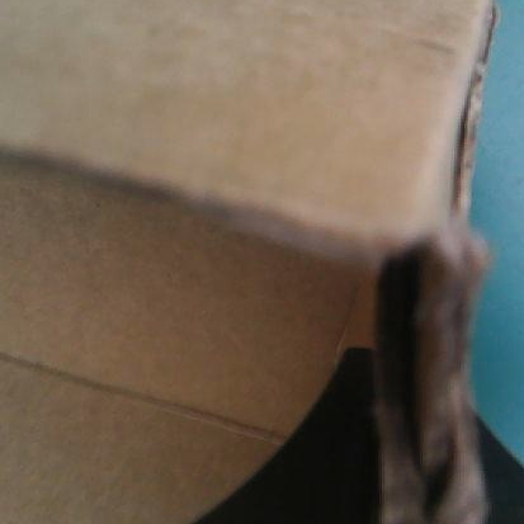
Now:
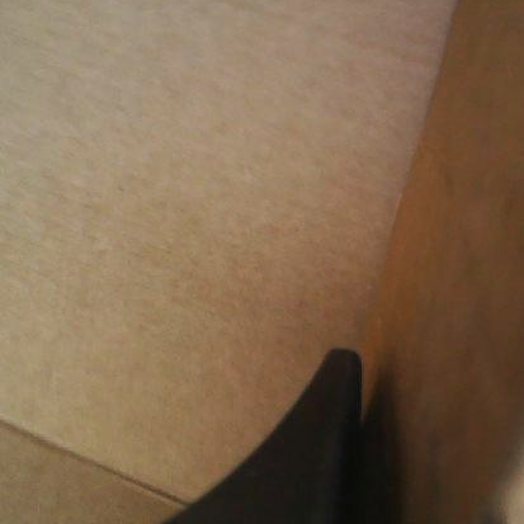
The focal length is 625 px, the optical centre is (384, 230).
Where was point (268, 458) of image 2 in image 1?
on the gripper
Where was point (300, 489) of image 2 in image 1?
on the gripper
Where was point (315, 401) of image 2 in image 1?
on the gripper
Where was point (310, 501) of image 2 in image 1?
on the gripper
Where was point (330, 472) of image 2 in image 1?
on the gripper
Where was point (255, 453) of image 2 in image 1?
on the gripper
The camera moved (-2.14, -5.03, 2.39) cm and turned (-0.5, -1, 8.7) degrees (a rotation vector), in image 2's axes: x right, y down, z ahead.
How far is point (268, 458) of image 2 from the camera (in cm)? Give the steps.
In image 1: it moves with the camera, so can't triangulate
Estimated depth ≈ 8.1 cm
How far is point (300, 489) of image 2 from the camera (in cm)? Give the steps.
In image 1: it moves with the camera, so can't triangulate
Estimated depth ≈ 7.3 cm
